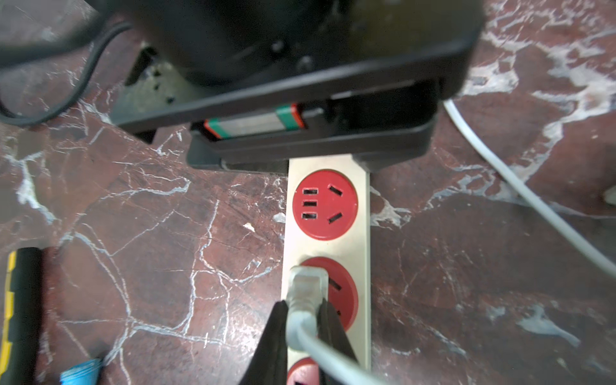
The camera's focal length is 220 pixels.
Q: Can you tell me whether the point at <434, 247> or the point at <216, 217> is closer to the camera?
(A) the point at <216, 217>
(B) the point at <434, 247>
A: B
Q: Find the real distance, not the image one, between the point at <264, 297> and the point at <102, 370>.
(A) 143 mm
(B) 250 mm
A: A
Q: What is the depth value of the point at <428, 192>?
(A) 77 mm
(B) 43 mm
(C) 139 mm
(D) 251 mm
A: C
Q: Please determine how far apart the point at <64, 367> and the point at <428, 192> are.
(A) 643 mm
(B) 306 mm
(C) 145 mm
A: B
Q: Is it the case that the point at <264, 297> lies farther from the camera than the point at <75, 273>?
(A) No
(B) Yes
A: A
Q: please estimate depth for the point at <64, 367>
(A) 322 mm
(B) 174 mm
A: B
